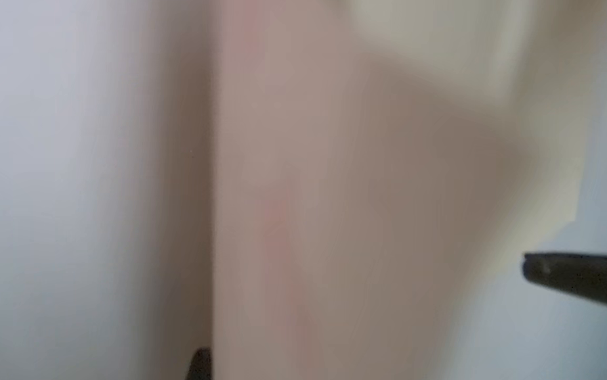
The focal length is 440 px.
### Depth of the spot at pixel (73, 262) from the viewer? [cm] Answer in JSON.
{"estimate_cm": 8.1}

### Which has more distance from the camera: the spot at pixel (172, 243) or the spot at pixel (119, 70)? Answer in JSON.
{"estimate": "spot at pixel (172, 243)"}

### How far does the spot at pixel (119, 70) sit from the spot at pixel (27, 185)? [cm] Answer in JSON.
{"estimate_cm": 2.4}

